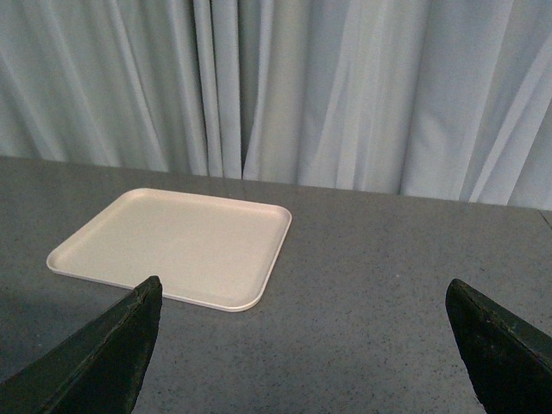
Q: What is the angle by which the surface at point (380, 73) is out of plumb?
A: 2°
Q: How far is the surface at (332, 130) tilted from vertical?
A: 7°
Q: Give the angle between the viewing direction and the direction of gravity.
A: 59°
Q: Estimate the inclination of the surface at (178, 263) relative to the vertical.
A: 87°
